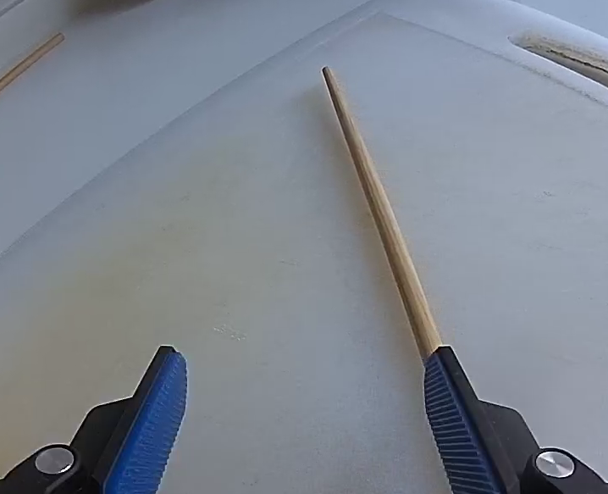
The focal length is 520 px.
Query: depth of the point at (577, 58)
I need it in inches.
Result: 8.8 in
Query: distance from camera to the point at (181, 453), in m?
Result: 0.143 m
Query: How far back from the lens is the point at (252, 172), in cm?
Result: 20.8 cm
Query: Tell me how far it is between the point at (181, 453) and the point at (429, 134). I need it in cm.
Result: 15.0 cm
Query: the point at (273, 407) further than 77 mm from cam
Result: yes
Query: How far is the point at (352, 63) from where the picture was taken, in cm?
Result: 24.3 cm
